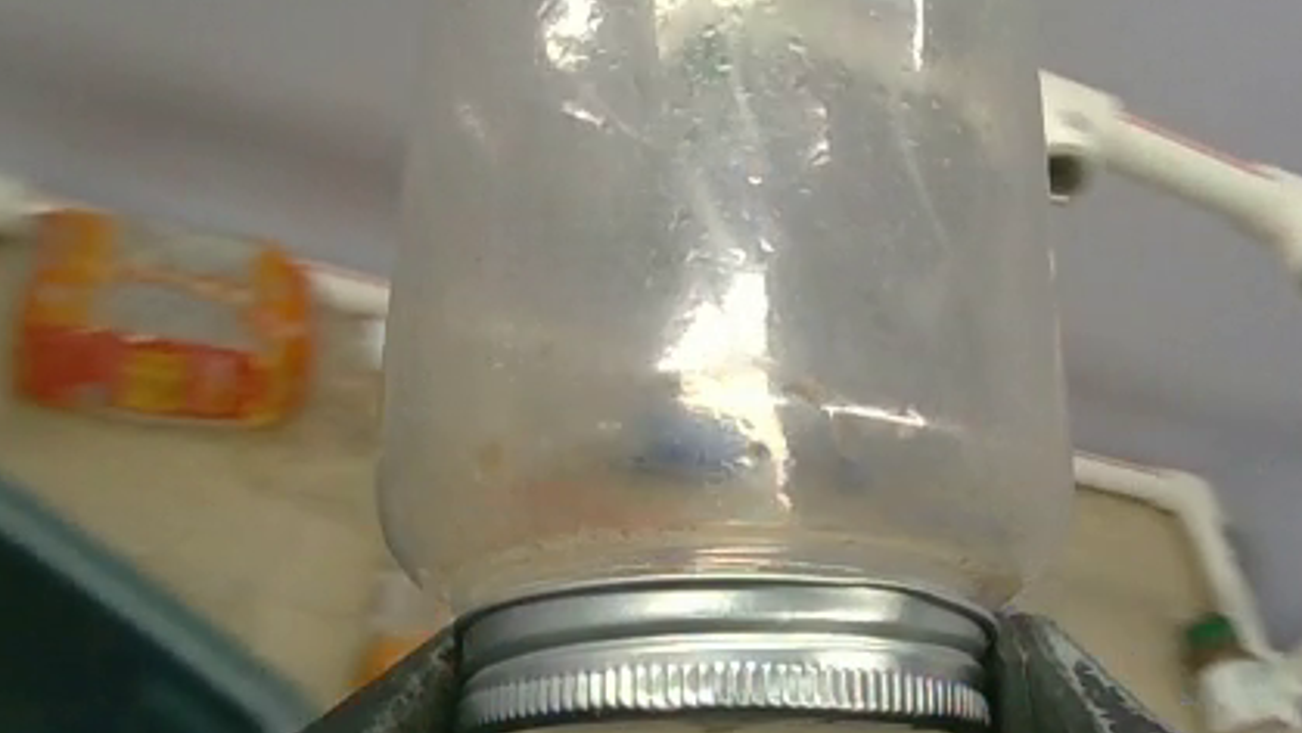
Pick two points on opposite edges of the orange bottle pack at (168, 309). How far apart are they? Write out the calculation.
Real size ≈ 10.2 cm
Edges: (153, 418), (180, 233)
Apparent size = √((180 − 153)² + (418 − 233)²) = 187 px
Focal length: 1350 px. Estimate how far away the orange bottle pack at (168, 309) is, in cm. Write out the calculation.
Distance = focal length × real size ÷ apparent size = 1350 × 10.2 ÷ 187 = 73.6 cm
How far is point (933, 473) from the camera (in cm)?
12.8
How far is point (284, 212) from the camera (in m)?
0.79
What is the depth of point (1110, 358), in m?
0.99
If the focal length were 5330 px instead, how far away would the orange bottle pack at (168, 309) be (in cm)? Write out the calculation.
Distance = focal length × real size ÷ apparent size = 5330 × 10.2 ÷ 187 = 290.7 cm
